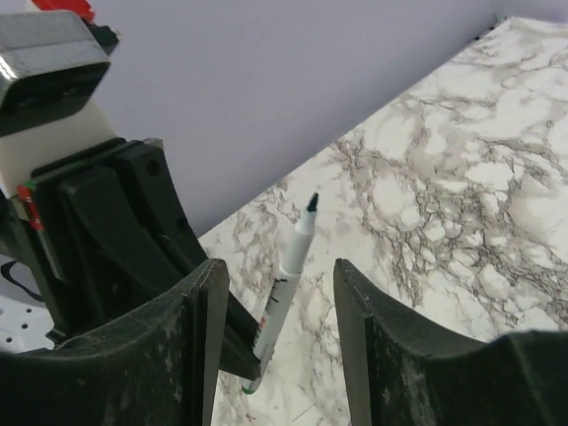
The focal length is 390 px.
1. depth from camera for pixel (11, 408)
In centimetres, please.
It's 4.2 centimetres away.
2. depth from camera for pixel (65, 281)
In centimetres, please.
It's 17.4 centimetres away.
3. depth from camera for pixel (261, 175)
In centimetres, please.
It's 72.8 centimetres away.
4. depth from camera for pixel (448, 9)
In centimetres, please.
It's 66.3 centimetres away.
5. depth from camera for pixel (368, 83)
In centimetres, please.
It's 69.2 centimetres away.
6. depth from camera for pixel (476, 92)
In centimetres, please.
It's 56.0 centimetres away.
